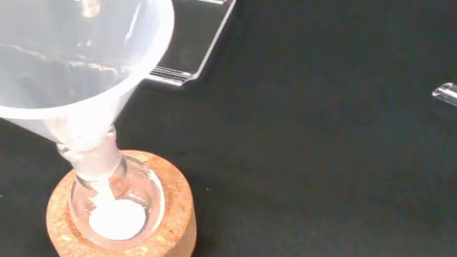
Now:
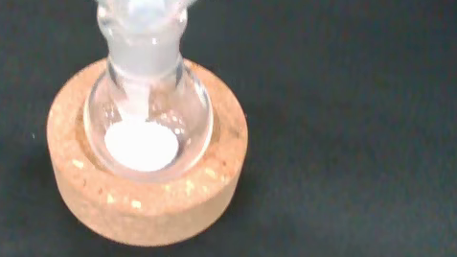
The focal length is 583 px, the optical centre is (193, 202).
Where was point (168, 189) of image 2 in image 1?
[128, 253]
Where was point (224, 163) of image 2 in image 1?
[171, 231]
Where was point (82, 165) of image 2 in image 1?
[69, 239]
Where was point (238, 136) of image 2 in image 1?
[183, 209]
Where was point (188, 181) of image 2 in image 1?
[143, 247]
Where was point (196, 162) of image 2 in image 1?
[154, 231]
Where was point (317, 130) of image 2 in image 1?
[264, 198]
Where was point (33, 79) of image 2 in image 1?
[49, 174]
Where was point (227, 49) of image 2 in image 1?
[197, 138]
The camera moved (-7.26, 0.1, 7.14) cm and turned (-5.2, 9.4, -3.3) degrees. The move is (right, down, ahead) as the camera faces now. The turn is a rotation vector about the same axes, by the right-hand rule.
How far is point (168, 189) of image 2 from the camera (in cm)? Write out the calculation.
In image 1: (128, 253)
Lens distortion: small
With the camera's turn undone = (128, 253) rotated by (5.2, -9.4, 3.3) degrees = (27, 194)
Disparity in x = 27 - 168 = -141 px
Pixels from centre = 27 - 193 = -166 px
Depth = (focal length * move right - pixels from centre * move ahead) / disparity = (583 * (-7.26) - (-166) * 7.14) / (-141) = (-4232.58 - (-1185.24)) / (-141) = -3047.34 / (-141) = 21.6 cm
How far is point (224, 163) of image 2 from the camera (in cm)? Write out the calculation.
In image 1: (171, 231)
Lens distortion: small
With the camera's turn undone = (171, 231) rotated by (5.2, -9.4, 3.3) degrees = (74, 174)
Disparity in x = 74 - 224 = -150 px
Pixels from centre = 74 - 193 = -119 px
Depth = (focal length * move right - pixels from centre * move ahead) / disparity = (583 * (-7.26) - (-119) * 7.14) / (-150) = (-4232.58 - (-849.66)) / (-150) = -3382.92 / (-150) = 22.6 cm
